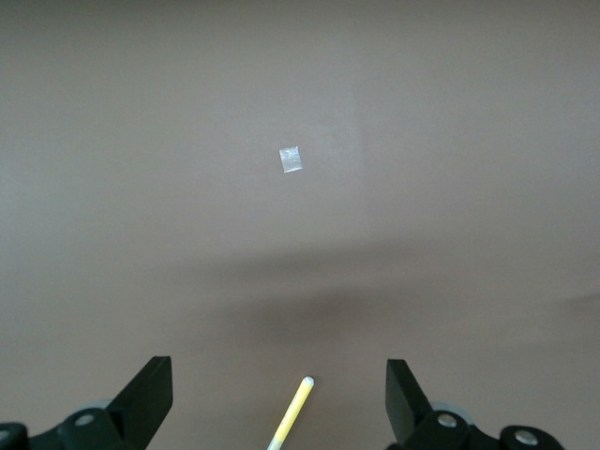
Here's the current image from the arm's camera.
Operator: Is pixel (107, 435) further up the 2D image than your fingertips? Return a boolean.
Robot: false
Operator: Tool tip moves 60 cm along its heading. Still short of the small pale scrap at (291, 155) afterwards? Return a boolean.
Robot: false
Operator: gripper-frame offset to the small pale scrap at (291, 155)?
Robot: left by 0.6 cm, up by 13.0 cm, forward by 31.7 cm
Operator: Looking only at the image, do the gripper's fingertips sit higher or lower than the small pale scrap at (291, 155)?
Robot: lower
